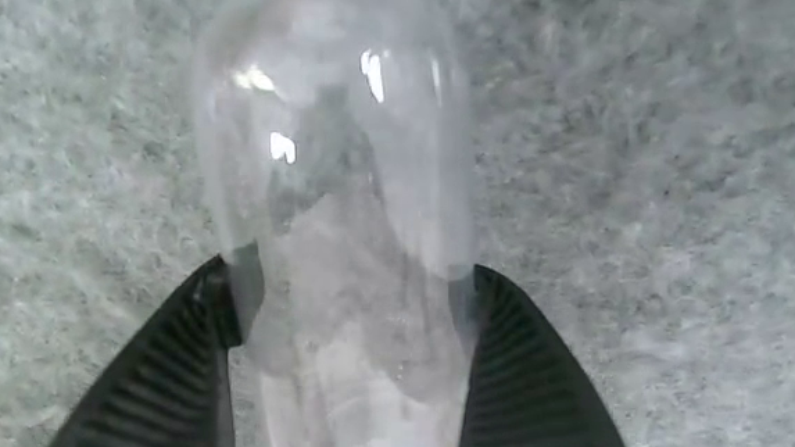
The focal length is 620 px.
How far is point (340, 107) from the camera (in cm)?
12.4
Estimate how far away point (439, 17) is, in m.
0.120
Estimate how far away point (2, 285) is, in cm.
16.8
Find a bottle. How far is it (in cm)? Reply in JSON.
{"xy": [330, 81], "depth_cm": 12.1}
